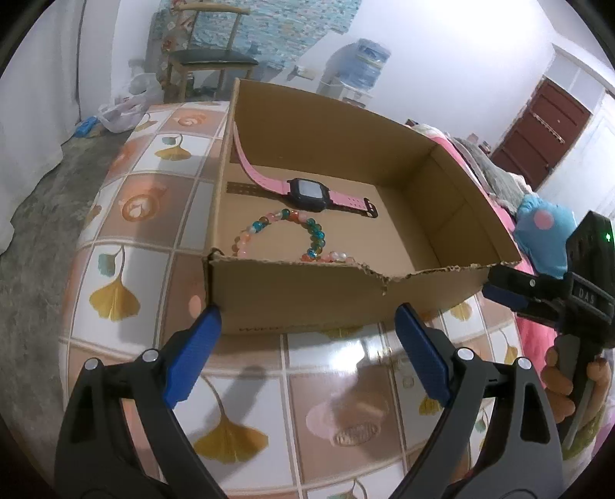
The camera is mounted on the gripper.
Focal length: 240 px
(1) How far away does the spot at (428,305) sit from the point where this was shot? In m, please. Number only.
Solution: 0.199
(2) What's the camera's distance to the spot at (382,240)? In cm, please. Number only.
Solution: 28.1
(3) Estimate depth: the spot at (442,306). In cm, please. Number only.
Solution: 22.7
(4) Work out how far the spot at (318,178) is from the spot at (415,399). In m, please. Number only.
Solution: 0.287
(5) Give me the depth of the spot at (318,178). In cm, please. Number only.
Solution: 31.0
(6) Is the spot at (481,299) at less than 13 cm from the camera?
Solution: no
